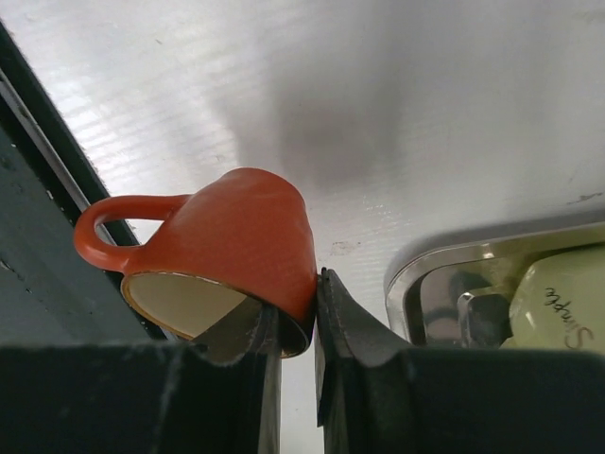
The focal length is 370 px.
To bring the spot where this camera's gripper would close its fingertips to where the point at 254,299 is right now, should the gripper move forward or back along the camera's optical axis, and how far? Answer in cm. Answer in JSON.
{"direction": "back", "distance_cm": 4.9}

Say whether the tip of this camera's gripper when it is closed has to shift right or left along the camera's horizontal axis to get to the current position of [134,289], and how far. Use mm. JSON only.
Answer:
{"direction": "left", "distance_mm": 52}

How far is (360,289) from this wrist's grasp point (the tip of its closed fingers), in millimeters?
75

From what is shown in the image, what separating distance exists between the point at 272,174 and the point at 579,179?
0.457ft

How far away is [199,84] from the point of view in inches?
6.26

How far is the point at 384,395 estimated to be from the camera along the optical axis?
3.6 centimetres

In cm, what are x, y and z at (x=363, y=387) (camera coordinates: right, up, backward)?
(0.7, -1.9, -4.5)

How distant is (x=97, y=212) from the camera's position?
11.5 cm

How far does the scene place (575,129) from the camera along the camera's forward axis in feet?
0.50

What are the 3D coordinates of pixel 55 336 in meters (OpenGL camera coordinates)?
(-0.185, -0.078, -0.272)

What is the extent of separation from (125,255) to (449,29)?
0.14 m

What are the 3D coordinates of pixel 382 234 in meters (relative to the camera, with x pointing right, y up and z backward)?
(0.041, -0.001, -0.191)

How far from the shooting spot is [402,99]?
15.4cm

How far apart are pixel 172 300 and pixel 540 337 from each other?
0.518ft

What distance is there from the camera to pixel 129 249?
11.0 centimetres

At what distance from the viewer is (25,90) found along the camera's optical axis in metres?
0.17

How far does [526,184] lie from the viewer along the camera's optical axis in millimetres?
169

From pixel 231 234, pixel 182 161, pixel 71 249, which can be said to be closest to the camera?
pixel 231 234

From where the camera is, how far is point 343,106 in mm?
158

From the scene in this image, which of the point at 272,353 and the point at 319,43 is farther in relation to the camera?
the point at 319,43

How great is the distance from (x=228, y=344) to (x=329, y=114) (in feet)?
0.38

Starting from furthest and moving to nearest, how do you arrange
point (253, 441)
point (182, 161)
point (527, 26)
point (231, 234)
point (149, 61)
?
1. point (182, 161)
2. point (149, 61)
3. point (527, 26)
4. point (231, 234)
5. point (253, 441)

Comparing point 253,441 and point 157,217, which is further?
point 157,217

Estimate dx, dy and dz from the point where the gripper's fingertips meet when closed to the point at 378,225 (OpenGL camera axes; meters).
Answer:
(0.040, 0.021, -0.040)

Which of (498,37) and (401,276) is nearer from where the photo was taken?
(498,37)

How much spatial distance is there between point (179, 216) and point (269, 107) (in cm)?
7.3

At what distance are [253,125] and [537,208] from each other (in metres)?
0.14
